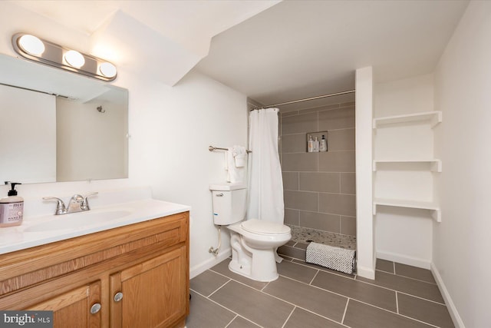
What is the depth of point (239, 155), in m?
2.529
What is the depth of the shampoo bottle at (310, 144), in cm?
330.7
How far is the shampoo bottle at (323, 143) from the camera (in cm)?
318.9
